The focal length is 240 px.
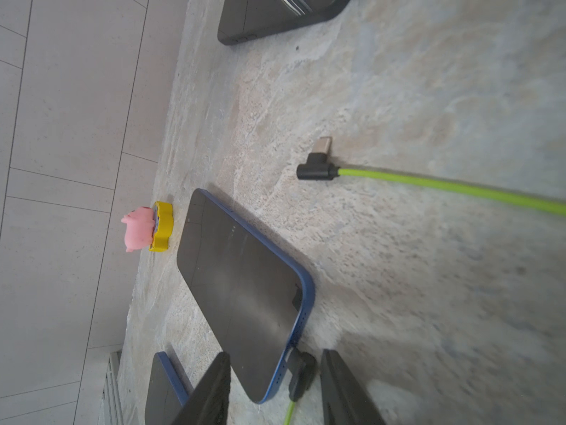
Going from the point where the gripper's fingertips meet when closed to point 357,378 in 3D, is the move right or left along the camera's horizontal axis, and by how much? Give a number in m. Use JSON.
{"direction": "right", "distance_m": 0.026}

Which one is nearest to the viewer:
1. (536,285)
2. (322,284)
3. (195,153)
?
(536,285)

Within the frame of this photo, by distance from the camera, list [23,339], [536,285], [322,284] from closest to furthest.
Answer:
[536,285]
[322,284]
[23,339]

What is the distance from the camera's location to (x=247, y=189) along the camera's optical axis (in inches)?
6.56

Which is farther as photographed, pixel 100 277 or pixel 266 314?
pixel 100 277

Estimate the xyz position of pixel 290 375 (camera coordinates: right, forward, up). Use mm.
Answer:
(3, 110, -72)

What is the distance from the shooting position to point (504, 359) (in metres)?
0.061

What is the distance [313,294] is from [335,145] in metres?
0.066

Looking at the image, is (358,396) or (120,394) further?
(120,394)

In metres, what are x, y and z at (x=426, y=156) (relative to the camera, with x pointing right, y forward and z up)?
(0.049, 0.084, 0.018)

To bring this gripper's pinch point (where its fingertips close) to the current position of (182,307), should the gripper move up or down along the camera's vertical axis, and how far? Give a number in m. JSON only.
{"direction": "down", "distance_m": 0.029}

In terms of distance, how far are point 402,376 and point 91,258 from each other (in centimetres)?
49.0

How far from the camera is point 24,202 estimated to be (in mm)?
337

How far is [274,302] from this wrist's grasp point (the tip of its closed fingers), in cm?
2.9

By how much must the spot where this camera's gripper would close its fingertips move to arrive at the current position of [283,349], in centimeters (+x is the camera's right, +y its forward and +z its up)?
(-0.2, 1.5, -0.3)

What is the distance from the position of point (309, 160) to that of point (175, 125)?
0.282m

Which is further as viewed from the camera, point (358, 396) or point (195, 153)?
point (195, 153)

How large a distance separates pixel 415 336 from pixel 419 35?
100 mm

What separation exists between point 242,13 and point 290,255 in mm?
183

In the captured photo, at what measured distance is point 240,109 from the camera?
0.192 meters

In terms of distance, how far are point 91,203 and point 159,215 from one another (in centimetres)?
21.2

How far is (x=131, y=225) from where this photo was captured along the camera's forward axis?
0.857 feet

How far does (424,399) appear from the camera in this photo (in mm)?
72

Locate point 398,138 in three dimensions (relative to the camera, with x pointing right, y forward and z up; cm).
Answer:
(4.3, 9.3, 2.6)

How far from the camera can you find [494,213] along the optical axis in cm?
6.9

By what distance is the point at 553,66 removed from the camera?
0.217 feet

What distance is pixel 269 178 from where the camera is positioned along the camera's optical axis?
150 mm
